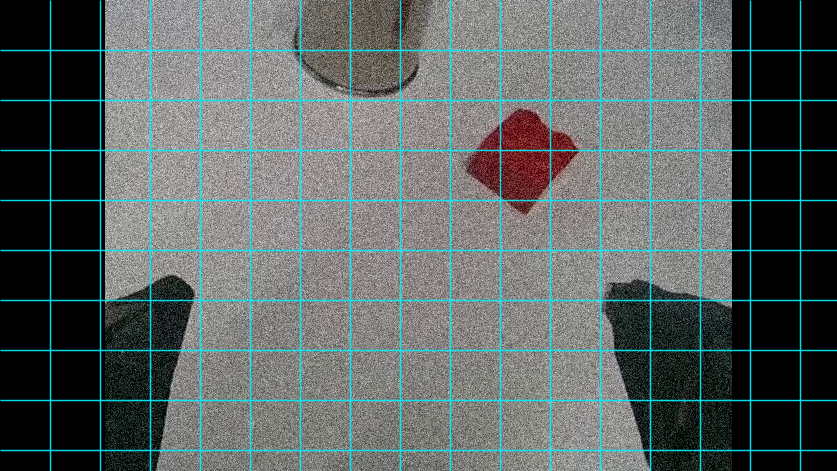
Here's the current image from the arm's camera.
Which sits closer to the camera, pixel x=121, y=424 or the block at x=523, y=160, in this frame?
Pixel x=121, y=424
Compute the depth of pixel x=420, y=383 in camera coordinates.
20.2 centimetres
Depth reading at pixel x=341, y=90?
28.2 centimetres
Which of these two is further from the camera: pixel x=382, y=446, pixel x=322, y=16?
Pixel x=322, y=16
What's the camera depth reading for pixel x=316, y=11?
26.9 centimetres
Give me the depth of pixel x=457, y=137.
28.2 centimetres
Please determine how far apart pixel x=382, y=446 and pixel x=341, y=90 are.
16.4 centimetres
